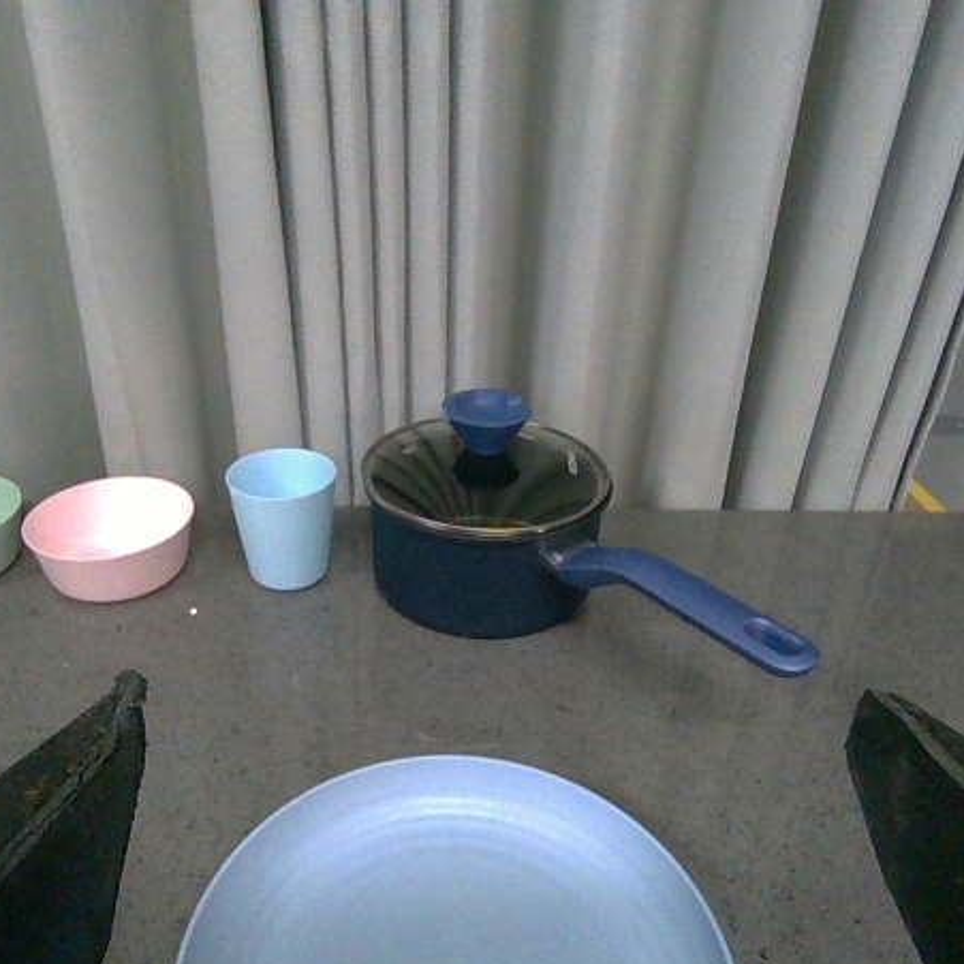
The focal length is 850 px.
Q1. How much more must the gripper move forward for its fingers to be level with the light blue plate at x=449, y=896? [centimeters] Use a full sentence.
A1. The forward distance from the fingertips along the approach axis to the light blue plate at x=449, y=896 is 17.0cm.

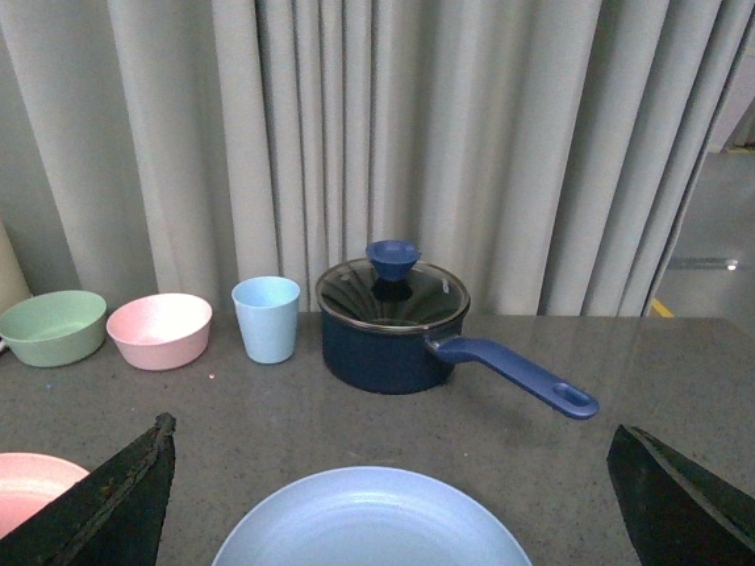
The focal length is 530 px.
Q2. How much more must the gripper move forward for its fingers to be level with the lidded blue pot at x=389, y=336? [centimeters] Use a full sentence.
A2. The forward distance from the fingertips along the approach axis to the lidded blue pot is 36.3cm.

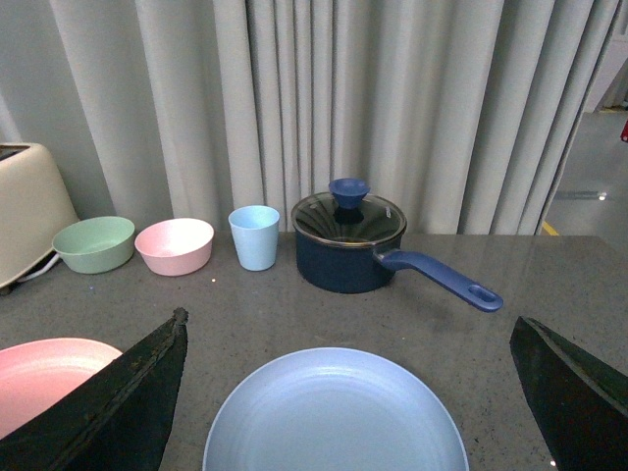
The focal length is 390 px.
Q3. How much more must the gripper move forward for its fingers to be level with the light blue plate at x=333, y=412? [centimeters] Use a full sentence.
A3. The forward distance from the fingertips along the approach axis to the light blue plate at x=333, y=412 is 16.9cm.

